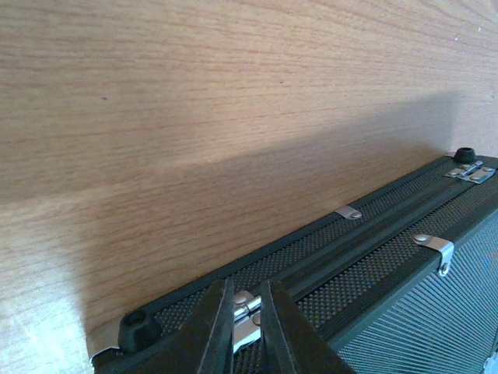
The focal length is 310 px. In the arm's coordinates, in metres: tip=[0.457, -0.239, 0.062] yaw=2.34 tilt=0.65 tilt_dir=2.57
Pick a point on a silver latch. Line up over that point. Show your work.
Silver latch: at (246, 315)
Going straight down, the gripper lands at: (185, 244)
Offset right in the image ≈ 0.008 m
Offset up in the image ≈ -0.019 m
Image right, in the arm's axes = (cos(yaw), sin(yaw)) = (cos(2.34), sin(2.34)) = (-0.696, 0.718)
Image up, in the arm's axes = (-sin(yaw), cos(yaw)) = (-0.718, -0.696)
Move = offset right · image right + offset up · image up = 0.008 · (-0.696, 0.718) + (-0.019) · (-0.718, -0.696) = (0.008, 0.019) m
New position = tip + move = (0.457, -0.239) + (0.008, 0.019) = (0.465, -0.220) m
Length of the move = √(0.008² + 0.019²) = 0.021 m
Lined up before moving (within 0.02 m)? 0.021 ≥ 0.02, so no
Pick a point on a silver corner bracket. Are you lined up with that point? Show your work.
Silver corner bracket: at (350, 213)
Going straight down, the gripper lands at: (185, 244)
Offset right in the image ≈ 0.099 m
Offset up in the image ≈ -0.005 m (measured parallel to the ground, though from here the point appears above the landing spot)
Image right, in the arm's axes = (cos(yaw), sin(yaw)) = (cos(2.34), sin(2.34)) = (-0.696, 0.718)
Image up, in the arm's axes = (-sin(yaw), cos(yaw)) = (-0.718, -0.696)
Move = offset right · image right + offset up · image up = 0.099 · (-0.696, 0.718) + (-0.005) · (-0.718, -0.696) = (-0.065, 0.075) m
New position = tip + move = (0.457, -0.239) + (-0.065, 0.075) = (0.392, -0.164) m
Length of the move = √((-0.065)² + 0.075²) = 0.099 m
Lined up (within 0.02 m)? 0.099 ≥ 0.02, so no
